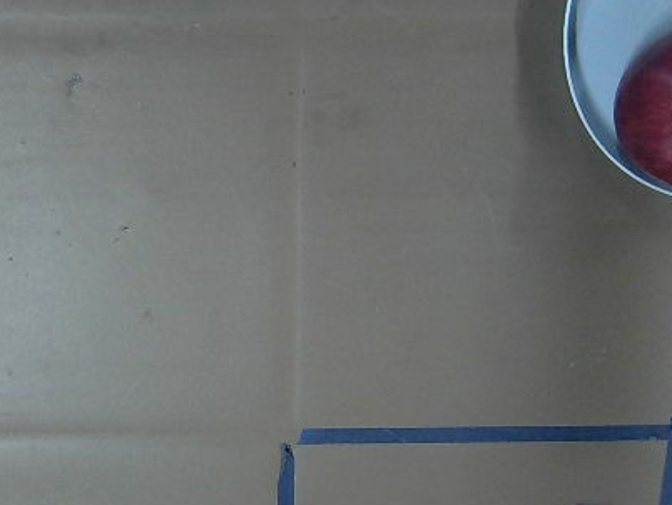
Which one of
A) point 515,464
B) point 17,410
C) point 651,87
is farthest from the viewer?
point 515,464

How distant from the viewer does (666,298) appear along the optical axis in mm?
458

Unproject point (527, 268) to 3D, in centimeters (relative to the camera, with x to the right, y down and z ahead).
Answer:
(10.7, 0.9, 44.5)

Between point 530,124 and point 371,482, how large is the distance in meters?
0.23

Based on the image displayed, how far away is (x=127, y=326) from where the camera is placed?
0.43m

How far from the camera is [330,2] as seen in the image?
0.40 meters

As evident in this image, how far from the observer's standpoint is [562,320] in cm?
45.5

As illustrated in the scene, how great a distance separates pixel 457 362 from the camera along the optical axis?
0.46 m

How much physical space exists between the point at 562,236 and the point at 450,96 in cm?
10.2

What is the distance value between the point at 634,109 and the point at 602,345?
0.14 metres

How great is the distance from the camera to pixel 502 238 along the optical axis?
0.44m

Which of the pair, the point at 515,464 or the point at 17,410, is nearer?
the point at 17,410

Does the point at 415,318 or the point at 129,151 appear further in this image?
the point at 415,318

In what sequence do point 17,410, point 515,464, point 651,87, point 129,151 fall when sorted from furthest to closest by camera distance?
point 515,464 → point 17,410 → point 129,151 → point 651,87

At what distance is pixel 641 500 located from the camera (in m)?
0.49

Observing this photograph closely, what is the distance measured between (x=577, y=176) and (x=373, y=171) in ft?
0.37

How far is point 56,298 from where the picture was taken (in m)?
0.42

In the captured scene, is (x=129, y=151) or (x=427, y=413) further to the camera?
(x=427, y=413)

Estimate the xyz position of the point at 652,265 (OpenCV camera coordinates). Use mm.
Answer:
(177, 7, 452)

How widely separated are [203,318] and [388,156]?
13.6 cm

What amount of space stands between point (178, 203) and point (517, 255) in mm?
190

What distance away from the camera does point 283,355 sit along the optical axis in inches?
17.44

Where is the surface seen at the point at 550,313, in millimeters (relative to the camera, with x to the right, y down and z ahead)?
(122, 35, 453)
